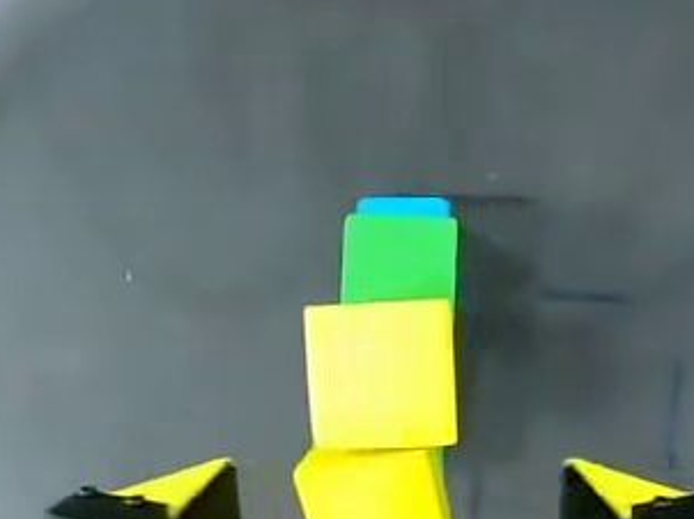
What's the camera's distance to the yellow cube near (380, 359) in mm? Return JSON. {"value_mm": 98}
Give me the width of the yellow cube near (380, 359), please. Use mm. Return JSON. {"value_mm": 30}
